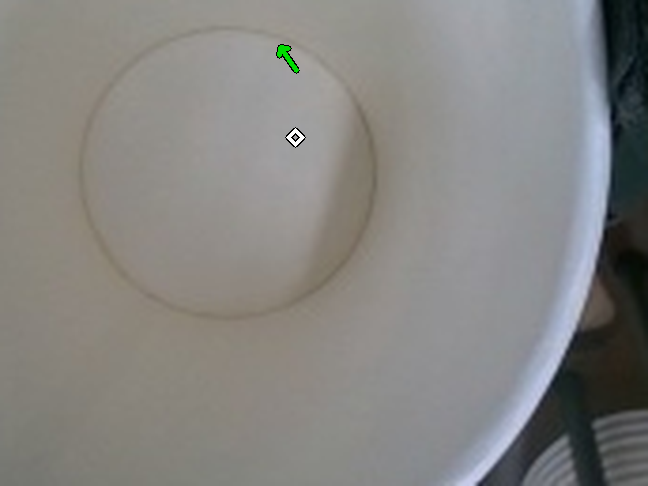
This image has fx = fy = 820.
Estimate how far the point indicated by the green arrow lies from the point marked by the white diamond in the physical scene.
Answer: Roughly 1.5 cm.
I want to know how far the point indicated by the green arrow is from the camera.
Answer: I'd say 12.9 cm.
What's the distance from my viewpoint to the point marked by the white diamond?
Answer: The depth is 13.0 cm.
